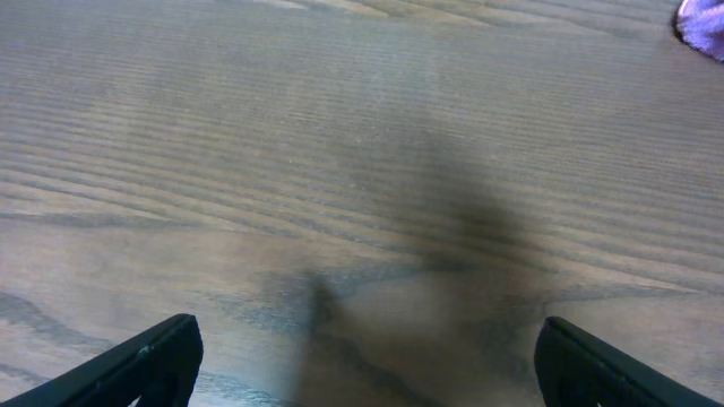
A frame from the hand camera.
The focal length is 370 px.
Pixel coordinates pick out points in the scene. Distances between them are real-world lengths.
Calculate the distance from the spot at pixel (x=239, y=322) to the spot at pixel (x=144, y=187).

99mm

For this image, determine the depth of the spot at pixel (x=316, y=286).

180mm

How much farther from the camera is the spot at pixel (x=471, y=39) than the spot at pixel (x=498, y=167)?

48mm

Can you tell how far the spot at pixel (x=307, y=170) is from the camera?

210mm

Find the real distance, not the image one, between the spot at pixel (x=471, y=39) and the spot at pixel (x=307, y=170).

152mm

From the camera, how far is the spot at pixel (x=673, y=126)?

220mm

